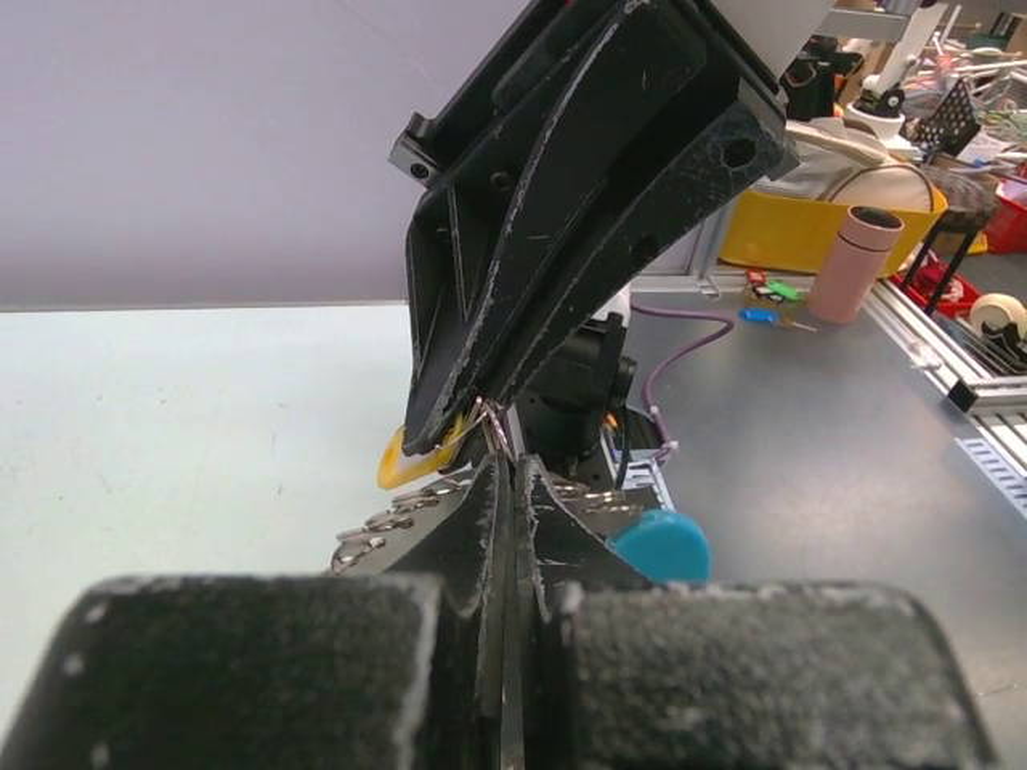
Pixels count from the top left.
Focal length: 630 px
What's the distance from my viewpoint to the pink cylinder near column 868, row 233?
Maybe 72 centimetres.

I need the width of the pink cylinder near column 868, row 233.
Something like 6 centimetres.

The pink cylinder near column 868, row 233 — real length?
It's about 14 centimetres long.

